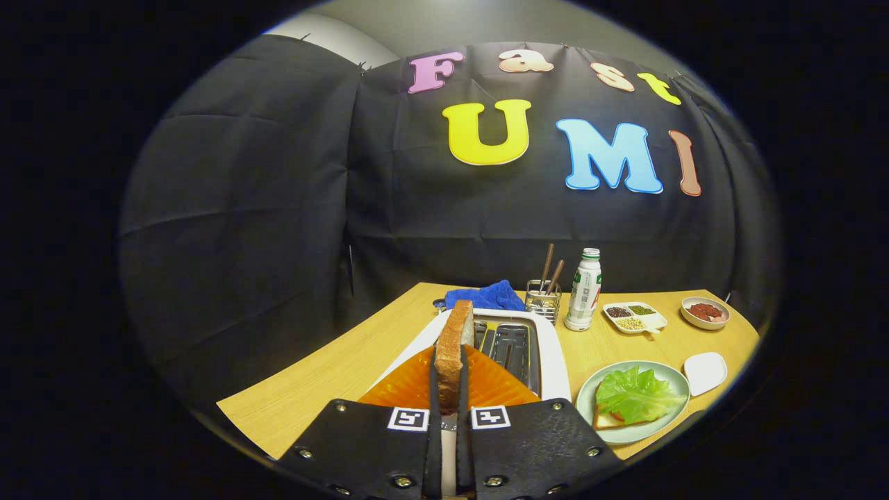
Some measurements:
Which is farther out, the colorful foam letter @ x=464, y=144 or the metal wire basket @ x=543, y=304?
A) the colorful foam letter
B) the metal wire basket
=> A) the colorful foam letter
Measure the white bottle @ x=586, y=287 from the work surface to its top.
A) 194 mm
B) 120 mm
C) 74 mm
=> A) 194 mm
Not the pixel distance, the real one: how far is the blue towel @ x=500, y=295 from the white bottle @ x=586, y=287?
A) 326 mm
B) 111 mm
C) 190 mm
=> C) 190 mm
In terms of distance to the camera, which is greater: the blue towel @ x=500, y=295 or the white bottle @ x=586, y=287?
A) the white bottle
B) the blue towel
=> B) the blue towel
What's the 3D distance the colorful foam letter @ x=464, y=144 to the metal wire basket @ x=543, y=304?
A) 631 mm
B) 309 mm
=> A) 631 mm
